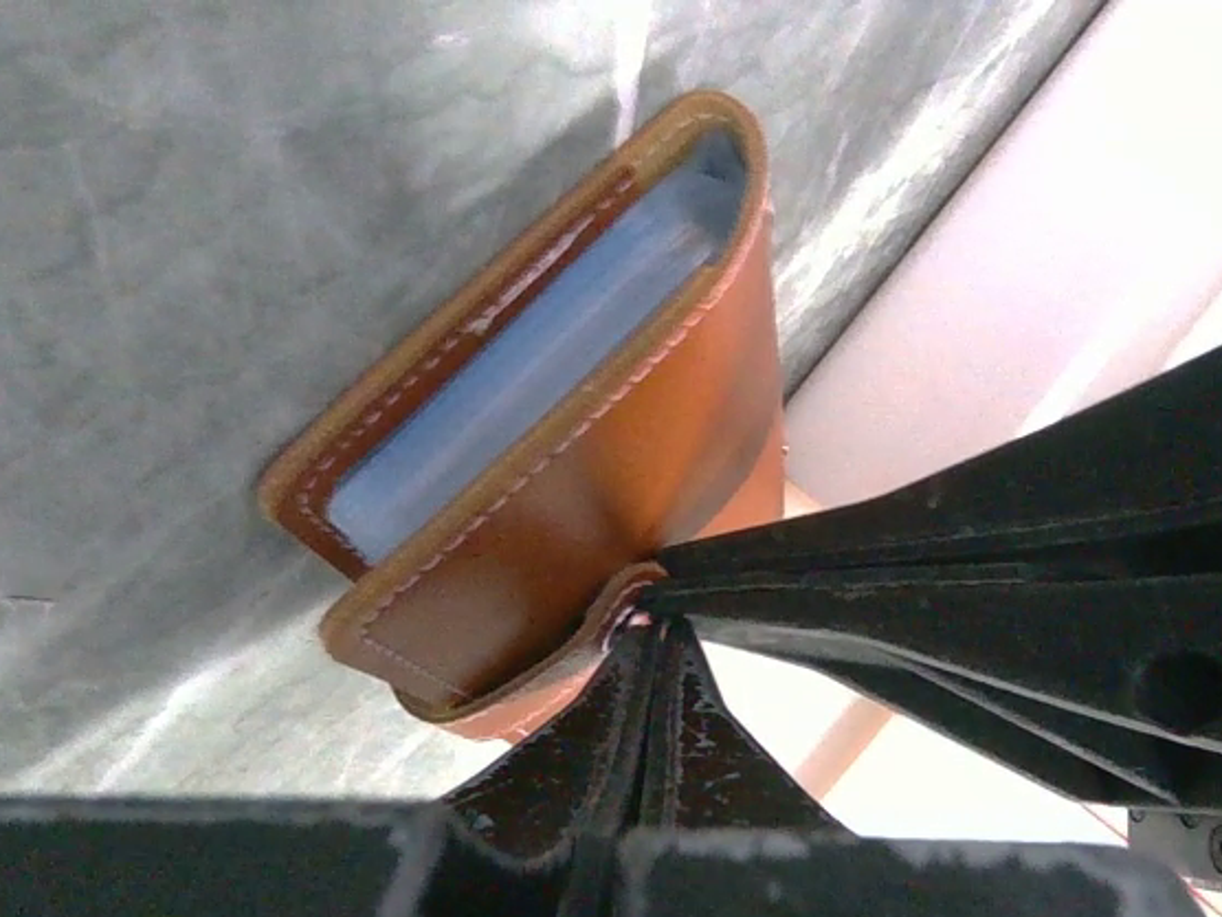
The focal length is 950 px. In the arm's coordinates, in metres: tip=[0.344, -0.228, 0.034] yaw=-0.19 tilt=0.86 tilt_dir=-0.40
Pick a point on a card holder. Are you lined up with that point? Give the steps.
Card holder: at (548, 440)
Going straight down, the gripper lands at: (530, 535)
Offset right in the image ≈ -0.006 m
Offset up in the image ≈ 0.054 m
Image right, in the arm's axes = (cos(yaw), sin(yaw)) = (cos(-0.19), sin(-0.19)) = (0.982, -0.189)
Image up, in the arm's axes = (-sin(yaw), cos(yaw)) = (0.189, 0.982)
Move = offset right * image right + offset up * image up = -0.006 * (0.982, -0.189) + 0.054 * (0.189, 0.982) = (0.004, 0.054) m
Goal = tip + move = (0.344, -0.228) + (0.004, 0.054) = (0.348, -0.174) m
Distance to move = sqrt(0.004^2 + 0.054^2) = 0.054 m
Lined up (within 0.02 m)? 0.054 >= 0.02, so no
